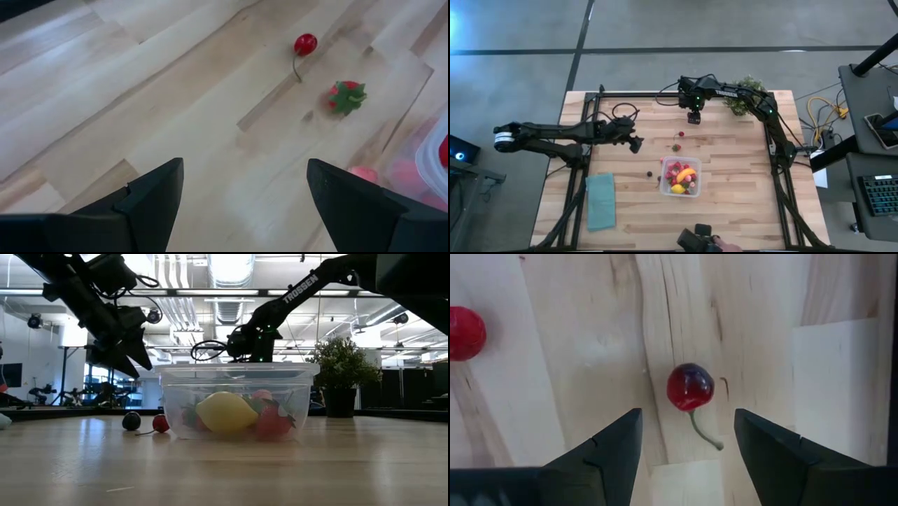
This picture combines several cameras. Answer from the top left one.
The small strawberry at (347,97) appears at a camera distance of 9.1 inches.
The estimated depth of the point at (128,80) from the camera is 8.7 inches.
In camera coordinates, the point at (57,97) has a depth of 8.1 inches.
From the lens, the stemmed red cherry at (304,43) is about 10.1 inches away.
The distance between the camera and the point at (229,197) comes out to 7.9 inches.
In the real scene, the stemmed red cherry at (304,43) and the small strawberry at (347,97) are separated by 3.0 inches, point to point.
